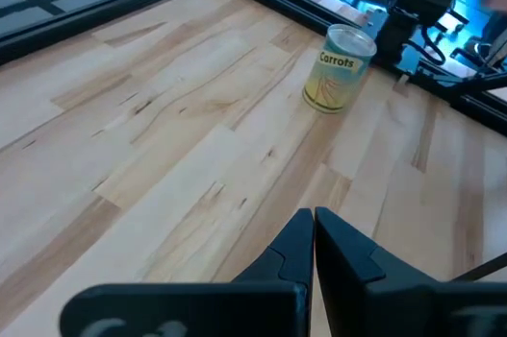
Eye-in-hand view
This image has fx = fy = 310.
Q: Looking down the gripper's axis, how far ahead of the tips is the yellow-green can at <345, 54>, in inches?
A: 12.2 in
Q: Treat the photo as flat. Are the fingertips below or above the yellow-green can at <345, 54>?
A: below
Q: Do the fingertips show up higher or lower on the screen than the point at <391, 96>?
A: lower
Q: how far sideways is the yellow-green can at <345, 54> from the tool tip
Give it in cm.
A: right 6.4 cm
